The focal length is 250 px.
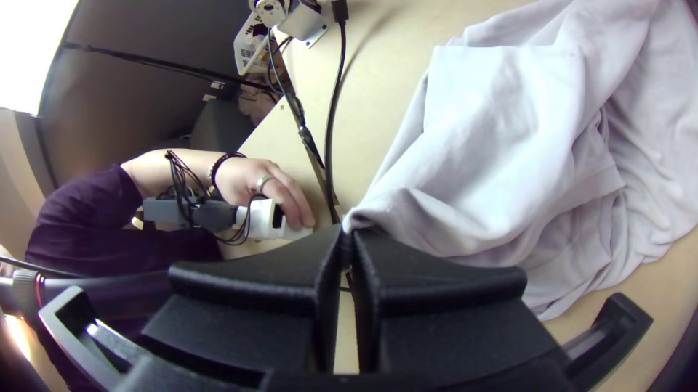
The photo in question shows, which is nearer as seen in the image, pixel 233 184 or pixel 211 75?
pixel 233 184

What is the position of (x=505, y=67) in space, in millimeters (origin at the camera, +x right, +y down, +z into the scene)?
(139, -86, 175)

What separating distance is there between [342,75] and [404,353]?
0.33 m

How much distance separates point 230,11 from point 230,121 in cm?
87.9

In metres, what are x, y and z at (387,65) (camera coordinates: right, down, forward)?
(0.048, -0.120, 0.280)

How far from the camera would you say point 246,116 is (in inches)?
77.75

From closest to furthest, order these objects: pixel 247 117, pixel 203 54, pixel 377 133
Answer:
1. pixel 377 133
2. pixel 203 54
3. pixel 247 117

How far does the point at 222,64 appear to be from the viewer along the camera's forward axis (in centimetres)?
158.7

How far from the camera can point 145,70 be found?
1.28 metres

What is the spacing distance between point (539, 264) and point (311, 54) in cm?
40.0

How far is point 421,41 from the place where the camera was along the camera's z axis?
0.25 metres

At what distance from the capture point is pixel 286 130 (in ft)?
1.27

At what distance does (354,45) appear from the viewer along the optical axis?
0.31 m

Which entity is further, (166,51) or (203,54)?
(203,54)

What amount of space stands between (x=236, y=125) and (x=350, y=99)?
1.79m

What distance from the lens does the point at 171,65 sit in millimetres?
902

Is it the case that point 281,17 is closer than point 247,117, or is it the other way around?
point 281,17

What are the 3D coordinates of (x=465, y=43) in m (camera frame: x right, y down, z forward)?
(0.113, -0.117, 0.199)

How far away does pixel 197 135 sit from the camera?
1899 millimetres

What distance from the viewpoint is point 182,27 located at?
1.16 meters

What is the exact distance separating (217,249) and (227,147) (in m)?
1.33

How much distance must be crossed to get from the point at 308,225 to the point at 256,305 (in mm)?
265

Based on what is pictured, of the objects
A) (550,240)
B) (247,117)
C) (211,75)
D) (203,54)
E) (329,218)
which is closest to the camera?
(550,240)
